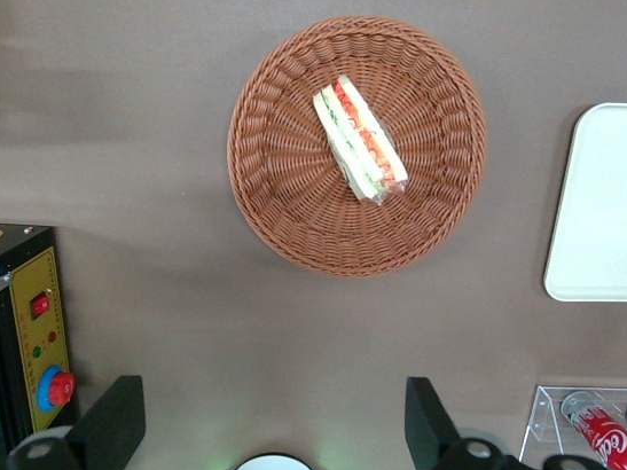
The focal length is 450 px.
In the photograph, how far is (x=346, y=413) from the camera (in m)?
0.681

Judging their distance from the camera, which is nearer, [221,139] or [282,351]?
[221,139]

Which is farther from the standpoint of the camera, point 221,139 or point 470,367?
point 470,367

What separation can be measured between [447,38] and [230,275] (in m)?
0.402

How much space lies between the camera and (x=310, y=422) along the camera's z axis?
68.4 centimetres

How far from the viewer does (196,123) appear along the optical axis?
0.544 m

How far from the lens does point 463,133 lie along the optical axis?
51.4 centimetres

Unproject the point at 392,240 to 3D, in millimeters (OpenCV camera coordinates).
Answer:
(100, 7, 567)

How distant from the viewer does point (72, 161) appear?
1.819ft

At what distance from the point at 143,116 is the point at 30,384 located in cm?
35.2

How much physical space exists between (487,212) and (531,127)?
11.7cm

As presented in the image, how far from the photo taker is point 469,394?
2.214 ft

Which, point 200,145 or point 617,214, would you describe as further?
point 617,214

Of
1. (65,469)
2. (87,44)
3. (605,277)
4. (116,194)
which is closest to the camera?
(65,469)

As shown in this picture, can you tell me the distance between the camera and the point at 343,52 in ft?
1.656

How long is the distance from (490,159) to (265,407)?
1.570 ft

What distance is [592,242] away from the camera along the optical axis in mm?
602

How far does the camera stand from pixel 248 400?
2.196ft

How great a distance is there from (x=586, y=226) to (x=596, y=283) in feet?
0.295

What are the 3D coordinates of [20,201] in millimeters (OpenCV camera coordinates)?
(-378, -43, 568)

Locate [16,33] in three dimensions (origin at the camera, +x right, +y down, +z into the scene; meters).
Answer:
(-0.341, -0.231, 0.509)

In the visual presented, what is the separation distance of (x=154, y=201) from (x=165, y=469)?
1.455 ft

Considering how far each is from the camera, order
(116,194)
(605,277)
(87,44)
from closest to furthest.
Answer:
(87,44) → (116,194) → (605,277)
